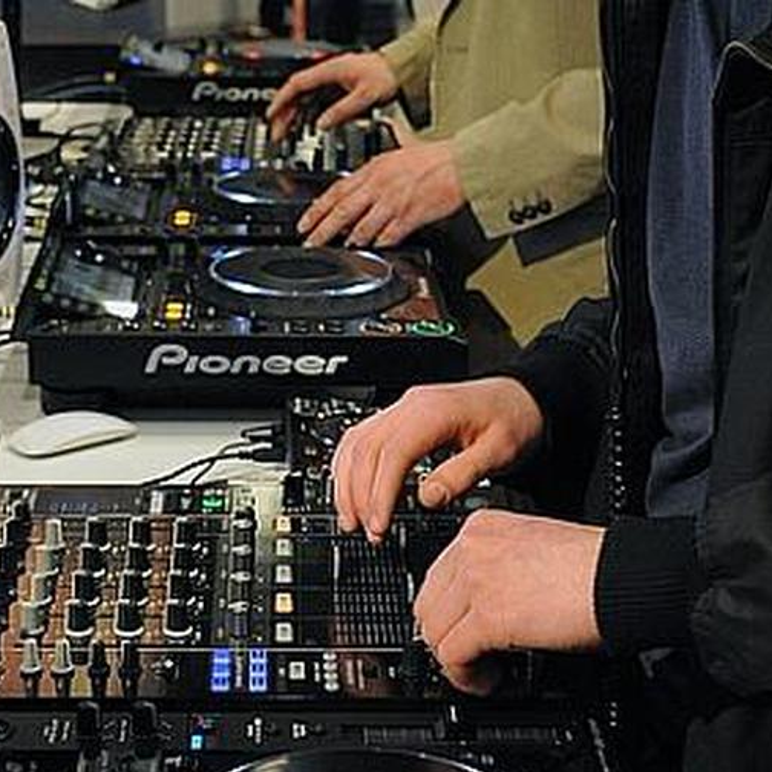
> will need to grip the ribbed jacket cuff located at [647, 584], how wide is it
roughly 0.3 ft
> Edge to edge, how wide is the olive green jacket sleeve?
roughly 0.6 ft
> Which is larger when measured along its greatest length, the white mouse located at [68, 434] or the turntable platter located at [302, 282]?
the turntable platter
